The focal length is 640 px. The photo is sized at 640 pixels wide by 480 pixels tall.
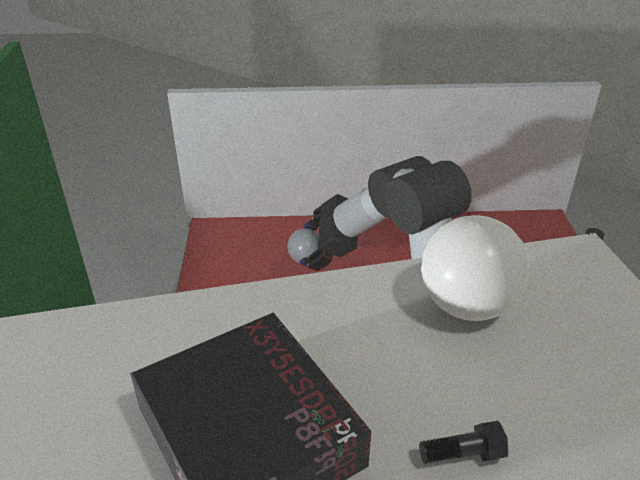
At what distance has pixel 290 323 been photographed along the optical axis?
13.89 inches

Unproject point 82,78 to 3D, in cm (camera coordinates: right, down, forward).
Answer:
(-147.6, -100.3, 397.4)

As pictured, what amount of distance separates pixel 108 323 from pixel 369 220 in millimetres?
710

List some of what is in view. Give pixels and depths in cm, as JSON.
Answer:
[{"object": "box", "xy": [250, 410], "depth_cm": 27.3}]

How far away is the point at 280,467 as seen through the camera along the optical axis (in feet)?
0.824

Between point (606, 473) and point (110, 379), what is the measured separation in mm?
236

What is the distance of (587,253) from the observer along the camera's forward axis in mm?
402

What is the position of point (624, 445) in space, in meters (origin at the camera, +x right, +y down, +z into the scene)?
(0.138, 0.093, 0.291)

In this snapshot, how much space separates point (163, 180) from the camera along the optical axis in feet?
9.942

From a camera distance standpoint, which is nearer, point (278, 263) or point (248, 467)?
point (248, 467)

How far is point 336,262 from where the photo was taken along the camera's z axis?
135.8cm

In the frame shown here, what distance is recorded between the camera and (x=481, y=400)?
0.311 metres

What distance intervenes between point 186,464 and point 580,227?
8.994ft

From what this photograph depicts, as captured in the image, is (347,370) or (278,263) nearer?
(347,370)

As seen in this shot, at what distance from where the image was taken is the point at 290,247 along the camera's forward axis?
1.174 meters

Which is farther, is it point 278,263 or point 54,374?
point 278,263

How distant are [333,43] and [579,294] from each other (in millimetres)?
3309

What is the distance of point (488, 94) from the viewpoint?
1.328 meters
